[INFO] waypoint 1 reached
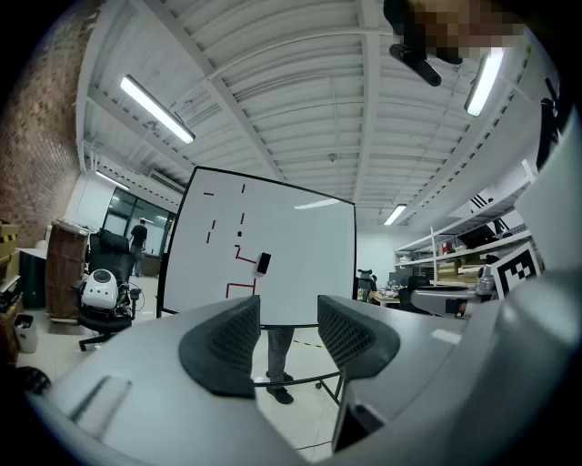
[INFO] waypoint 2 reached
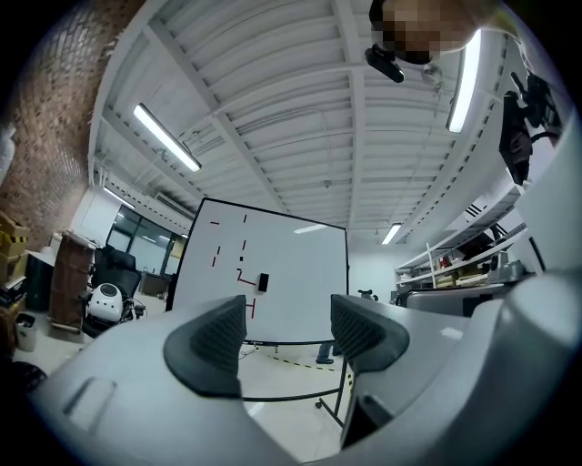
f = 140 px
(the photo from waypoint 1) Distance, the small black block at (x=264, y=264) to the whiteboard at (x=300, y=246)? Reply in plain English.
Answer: The segment joining the small black block at (x=264, y=264) and the whiteboard at (x=300, y=246) has a length of 0.251 m.
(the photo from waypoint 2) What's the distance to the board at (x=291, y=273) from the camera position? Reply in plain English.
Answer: By my estimate, the board at (x=291, y=273) is 0.918 m from the camera.
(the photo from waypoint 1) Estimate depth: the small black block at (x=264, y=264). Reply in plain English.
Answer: The image puts the small black block at (x=264, y=264) at a depth of 0.749 m.
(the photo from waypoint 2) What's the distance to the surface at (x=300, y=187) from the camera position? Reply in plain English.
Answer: The camera sees the surface at (x=300, y=187) at a depth of 2.554 m.
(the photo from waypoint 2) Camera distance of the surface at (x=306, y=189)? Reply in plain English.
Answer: The camera is separated from the surface at (x=306, y=189) by 2.613 m.
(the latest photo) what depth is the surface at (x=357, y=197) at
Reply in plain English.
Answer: Measured from the camera, the surface at (x=357, y=197) is 2.365 m away.
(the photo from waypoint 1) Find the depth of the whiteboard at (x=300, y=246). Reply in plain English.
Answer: From where the picture was taken, the whiteboard at (x=300, y=246) is about 0.852 m away.
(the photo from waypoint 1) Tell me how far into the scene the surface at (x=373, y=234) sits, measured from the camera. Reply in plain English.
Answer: Relative to the camera, the surface at (x=373, y=234) sits at a depth of 4.017 m.
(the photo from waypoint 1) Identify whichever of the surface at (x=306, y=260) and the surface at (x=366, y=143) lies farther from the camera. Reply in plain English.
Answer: Comparing the surface at (x=366, y=143) and the surface at (x=306, y=260), the more distant object is the surface at (x=366, y=143).
